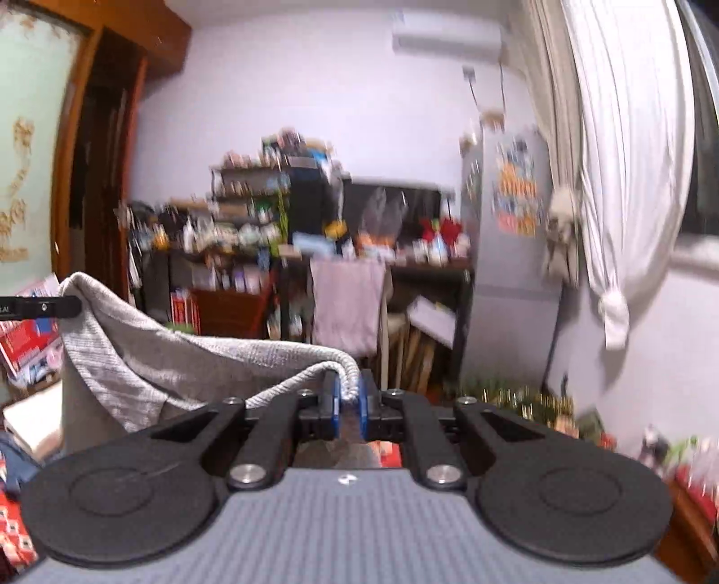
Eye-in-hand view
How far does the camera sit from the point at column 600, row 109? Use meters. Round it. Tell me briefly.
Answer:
Its depth is about 0.9 meters.
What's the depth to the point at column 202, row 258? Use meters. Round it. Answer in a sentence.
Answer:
The camera is 2.0 meters from the point at column 202, row 258.
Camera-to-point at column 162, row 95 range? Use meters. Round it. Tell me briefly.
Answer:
Approximately 2.1 meters.
